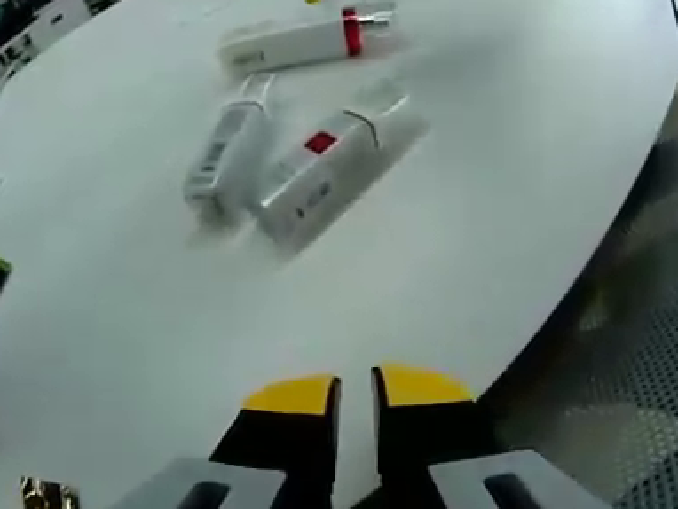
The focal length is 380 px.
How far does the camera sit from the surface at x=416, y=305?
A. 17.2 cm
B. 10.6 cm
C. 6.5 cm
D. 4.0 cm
A.
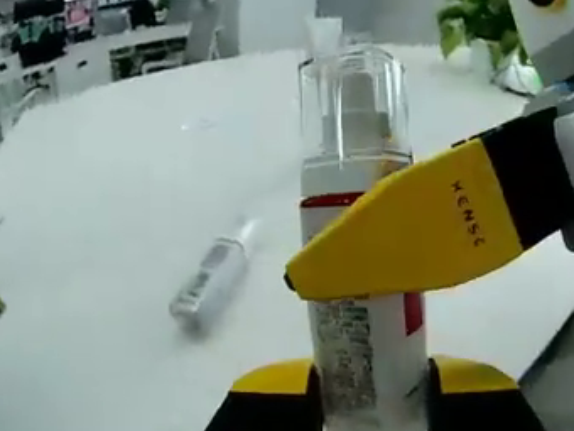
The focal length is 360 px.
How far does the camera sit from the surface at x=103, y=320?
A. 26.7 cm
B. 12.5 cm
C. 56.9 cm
A.
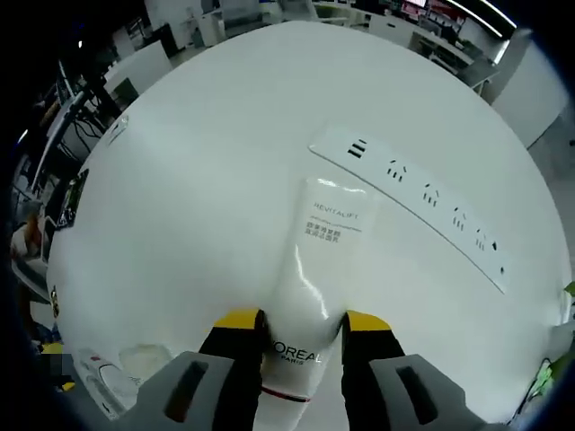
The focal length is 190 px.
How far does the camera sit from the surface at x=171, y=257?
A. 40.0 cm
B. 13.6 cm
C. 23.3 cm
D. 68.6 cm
B.
